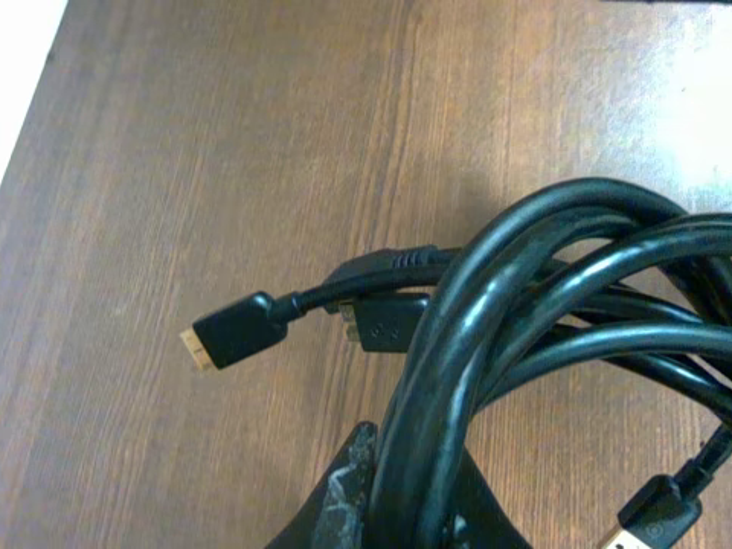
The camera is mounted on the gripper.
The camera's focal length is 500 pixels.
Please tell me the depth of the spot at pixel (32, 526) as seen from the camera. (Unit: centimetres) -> 37.6
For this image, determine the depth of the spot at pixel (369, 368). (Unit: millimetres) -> 310
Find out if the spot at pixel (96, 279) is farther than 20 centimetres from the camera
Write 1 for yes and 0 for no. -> 1
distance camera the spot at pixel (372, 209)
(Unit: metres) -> 0.344
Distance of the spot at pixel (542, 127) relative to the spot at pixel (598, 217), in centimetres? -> 25.6
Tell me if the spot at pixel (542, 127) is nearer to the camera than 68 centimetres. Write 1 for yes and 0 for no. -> 1
